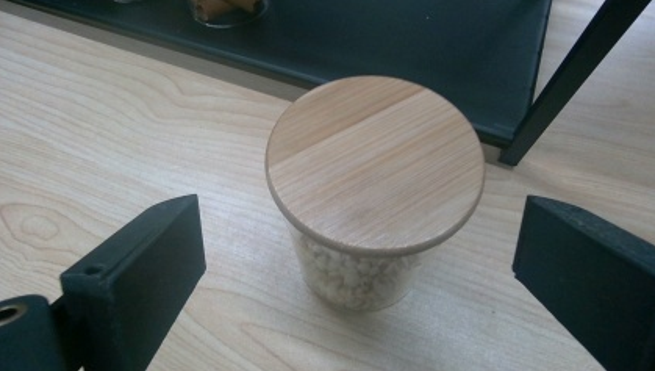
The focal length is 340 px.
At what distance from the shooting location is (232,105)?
0.712ft

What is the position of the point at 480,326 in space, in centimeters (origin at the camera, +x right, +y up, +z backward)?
(6.6, -6.0, -14.5)

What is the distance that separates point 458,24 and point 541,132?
121mm

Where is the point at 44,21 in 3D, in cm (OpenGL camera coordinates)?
(-22.9, 13.3, -27.4)

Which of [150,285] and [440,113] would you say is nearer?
[150,285]

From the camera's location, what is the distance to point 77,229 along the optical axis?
0.17m

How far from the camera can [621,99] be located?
212 mm

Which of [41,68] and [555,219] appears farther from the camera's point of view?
[41,68]

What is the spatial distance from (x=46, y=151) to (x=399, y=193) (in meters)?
0.22

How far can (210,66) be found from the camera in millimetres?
237

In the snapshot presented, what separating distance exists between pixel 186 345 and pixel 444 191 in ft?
0.41

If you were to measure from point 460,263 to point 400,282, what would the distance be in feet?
0.17

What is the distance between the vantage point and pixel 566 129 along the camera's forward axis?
201mm

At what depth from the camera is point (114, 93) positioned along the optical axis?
0.742 feet

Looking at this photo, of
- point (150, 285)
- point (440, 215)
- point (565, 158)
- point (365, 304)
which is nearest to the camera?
point (150, 285)

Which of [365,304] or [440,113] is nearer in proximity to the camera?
[440,113]

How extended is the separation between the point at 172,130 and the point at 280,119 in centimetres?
13.1

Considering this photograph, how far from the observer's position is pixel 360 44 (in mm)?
234

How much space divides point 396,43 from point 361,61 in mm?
32

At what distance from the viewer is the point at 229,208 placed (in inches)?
6.98

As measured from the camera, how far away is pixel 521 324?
14.5cm

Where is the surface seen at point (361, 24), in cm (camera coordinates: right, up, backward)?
(2.5, 11.8, -24.7)

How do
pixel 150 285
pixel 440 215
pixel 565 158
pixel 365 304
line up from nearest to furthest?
pixel 150 285, pixel 440 215, pixel 365 304, pixel 565 158
